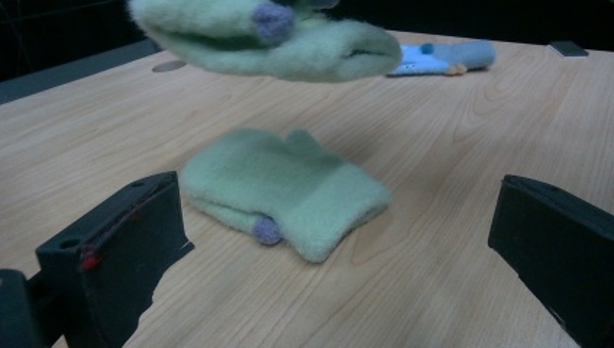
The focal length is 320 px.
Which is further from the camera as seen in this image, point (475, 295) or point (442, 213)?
point (442, 213)

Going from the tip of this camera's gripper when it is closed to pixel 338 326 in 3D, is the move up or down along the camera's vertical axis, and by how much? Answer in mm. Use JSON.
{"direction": "down", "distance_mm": 56}

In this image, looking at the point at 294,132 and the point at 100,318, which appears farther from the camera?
the point at 294,132

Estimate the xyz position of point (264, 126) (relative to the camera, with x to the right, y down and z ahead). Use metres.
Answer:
(-0.037, -0.040, 0.269)

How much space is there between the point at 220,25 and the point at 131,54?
65.71 inches

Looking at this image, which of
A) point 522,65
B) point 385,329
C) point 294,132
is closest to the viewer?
point 385,329

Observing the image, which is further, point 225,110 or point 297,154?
point 225,110

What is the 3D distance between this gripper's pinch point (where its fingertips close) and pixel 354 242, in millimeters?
59

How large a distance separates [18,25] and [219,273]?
1.678 meters

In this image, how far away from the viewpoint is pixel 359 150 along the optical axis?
228 mm

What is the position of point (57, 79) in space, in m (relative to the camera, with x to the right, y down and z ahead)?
(-1.095, -0.418, 1.366)

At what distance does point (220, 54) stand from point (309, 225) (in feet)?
0.287

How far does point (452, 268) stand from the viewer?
14.5 centimetres

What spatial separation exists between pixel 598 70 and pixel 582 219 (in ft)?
1.080

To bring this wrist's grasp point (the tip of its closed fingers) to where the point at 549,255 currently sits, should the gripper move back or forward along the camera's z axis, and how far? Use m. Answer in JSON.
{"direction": "back", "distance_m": 0.041}

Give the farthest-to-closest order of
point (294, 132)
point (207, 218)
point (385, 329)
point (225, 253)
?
1. point (294, 132)
2. point (207, 218)
3. point (225, 253)
4. point (385, 329)

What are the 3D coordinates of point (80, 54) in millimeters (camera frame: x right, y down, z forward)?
(-1019, -539, 1401)

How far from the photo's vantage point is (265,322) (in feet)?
0.440

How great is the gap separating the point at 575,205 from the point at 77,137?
0.357 m

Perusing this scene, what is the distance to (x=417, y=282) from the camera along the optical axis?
0.142 m

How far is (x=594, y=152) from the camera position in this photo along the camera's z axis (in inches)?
7.86

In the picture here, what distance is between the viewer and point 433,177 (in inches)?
7.75

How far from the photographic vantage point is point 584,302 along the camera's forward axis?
6.5 cm

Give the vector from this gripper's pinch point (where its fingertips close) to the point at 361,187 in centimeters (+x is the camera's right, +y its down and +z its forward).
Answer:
(2.0, 0.0, 5.6)

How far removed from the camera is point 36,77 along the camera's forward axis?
4.341ft

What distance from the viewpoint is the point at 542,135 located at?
0.721 ft
